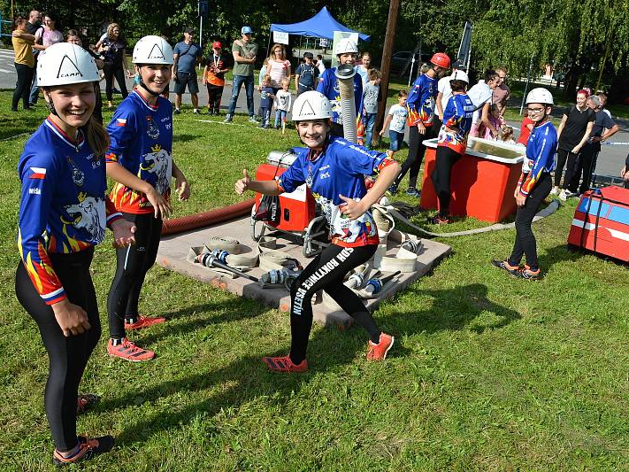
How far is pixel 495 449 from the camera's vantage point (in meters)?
3.74

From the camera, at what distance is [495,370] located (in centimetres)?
462

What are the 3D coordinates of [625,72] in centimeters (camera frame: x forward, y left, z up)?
(3171, -1737, 913)

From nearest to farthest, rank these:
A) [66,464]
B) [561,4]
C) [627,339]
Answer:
[66,464] < [627,339] < [561,4]

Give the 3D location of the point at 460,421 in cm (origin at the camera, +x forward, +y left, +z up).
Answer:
(396, -102, -129)

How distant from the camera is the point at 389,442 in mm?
3716

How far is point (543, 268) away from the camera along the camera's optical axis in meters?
7.01

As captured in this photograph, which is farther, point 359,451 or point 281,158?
point 281,158

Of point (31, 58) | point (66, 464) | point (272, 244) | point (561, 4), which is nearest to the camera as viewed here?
point (66, 464)

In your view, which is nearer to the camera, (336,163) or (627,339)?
(336,163)

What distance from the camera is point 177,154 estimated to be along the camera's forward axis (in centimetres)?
1043

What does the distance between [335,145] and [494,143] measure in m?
6.52

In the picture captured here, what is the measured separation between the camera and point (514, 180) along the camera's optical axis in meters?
8.70

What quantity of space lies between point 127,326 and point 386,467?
7.85 ft

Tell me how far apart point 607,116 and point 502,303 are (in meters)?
7.20

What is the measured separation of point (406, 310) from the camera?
5492 mm

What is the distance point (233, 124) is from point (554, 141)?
9.49 m

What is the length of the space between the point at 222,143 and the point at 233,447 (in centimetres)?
881

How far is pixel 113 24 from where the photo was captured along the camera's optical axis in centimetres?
1374

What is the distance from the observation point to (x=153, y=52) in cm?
383

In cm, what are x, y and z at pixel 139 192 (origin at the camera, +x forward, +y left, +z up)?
(393, 121, 30)

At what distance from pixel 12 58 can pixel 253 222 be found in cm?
2432
